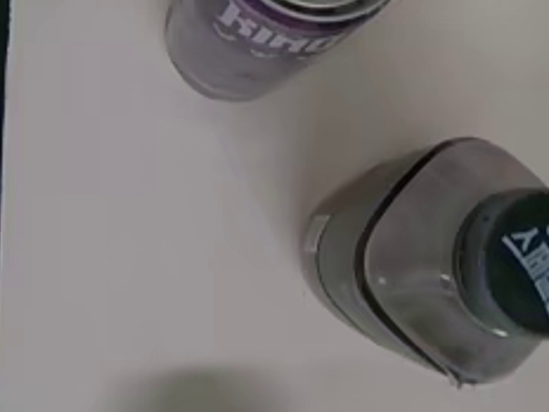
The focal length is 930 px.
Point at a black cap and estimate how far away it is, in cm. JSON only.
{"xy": [535, 252], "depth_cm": 24.3}
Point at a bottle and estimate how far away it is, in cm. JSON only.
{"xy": [455, 261], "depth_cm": 25.3}
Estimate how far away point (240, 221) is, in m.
0.39
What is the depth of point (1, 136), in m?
0.36
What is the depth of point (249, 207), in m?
0.39
